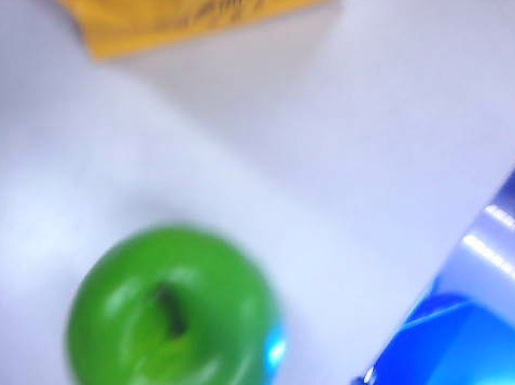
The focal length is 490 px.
Do you know how far the fingertips are from the apple at pixel 176,345?
About 2.9 inches
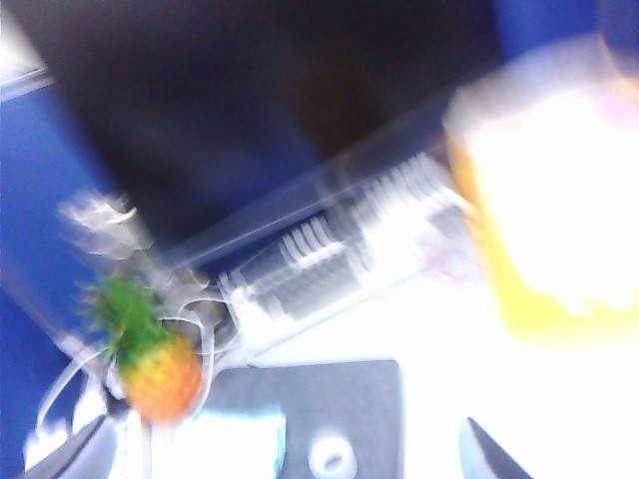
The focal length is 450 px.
Do you know how far the fingertips are from the tape roll?
About 16.1 inches
